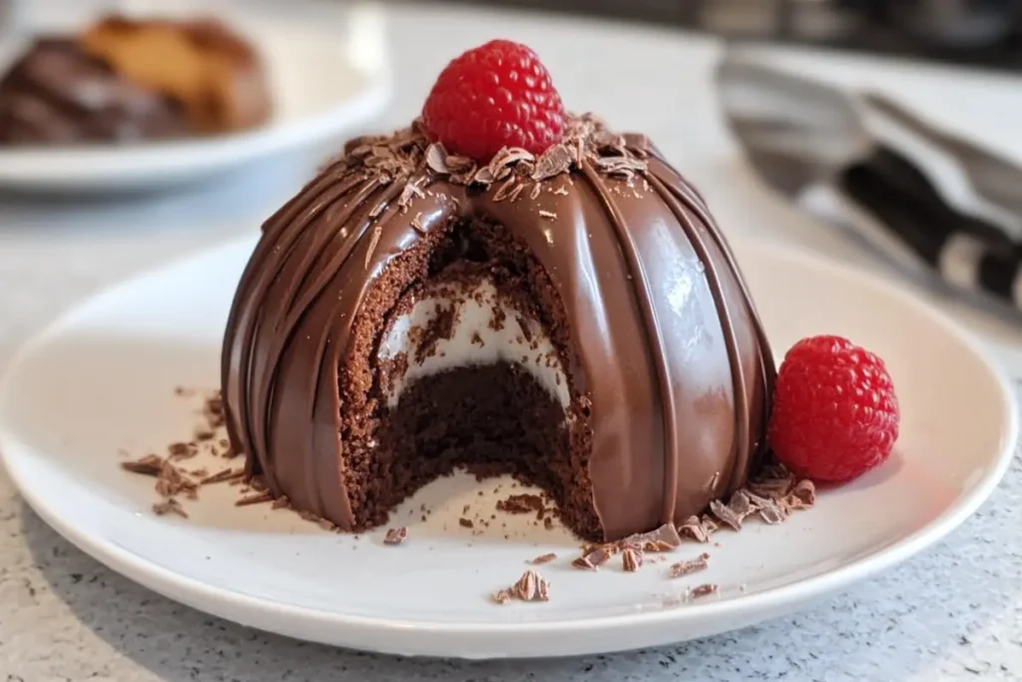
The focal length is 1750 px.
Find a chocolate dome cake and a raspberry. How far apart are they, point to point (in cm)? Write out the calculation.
Chocolate dome cake: at (500, 334), depth ≈ 29.6 cm
Raspberry: at (832, 410), depth ≈ 27.8 cm
Offset across the image ≈ 5.4 cm
Depth offset = 29.6 - 27.8 = 1.8 cm
Total distance = √(offset across the image² + depth offset²) = √(5.4² + 1.8²) = 5.7 cm
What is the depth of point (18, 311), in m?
0.371
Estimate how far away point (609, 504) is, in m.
0.272
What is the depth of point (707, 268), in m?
0.280
